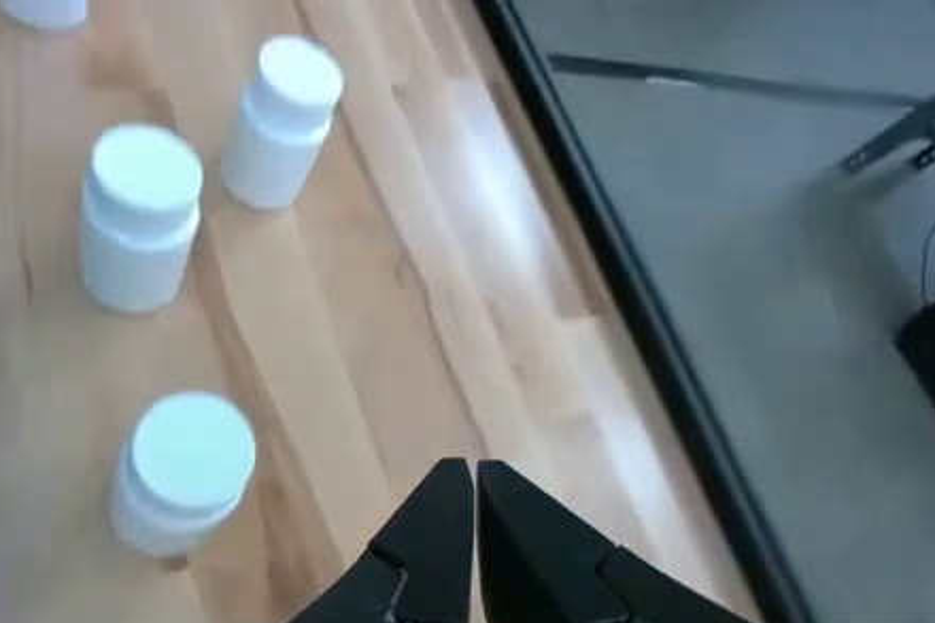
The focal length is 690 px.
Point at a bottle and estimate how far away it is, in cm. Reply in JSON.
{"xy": [294, 88], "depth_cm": 27.6}
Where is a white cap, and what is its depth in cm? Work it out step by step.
Location: (185, 464)
Endpoints: (129, 444), (236, 505)
Size in the image = √((236 - 129)² + (505 - 444)²) = 123 px
True size ≈ 3.5 cm
Depth = focal length · true size / size in the image = 690 · 3.5 / 123 = 19.6 cm
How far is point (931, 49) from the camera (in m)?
3.647
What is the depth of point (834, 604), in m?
1.681
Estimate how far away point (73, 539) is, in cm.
24.0
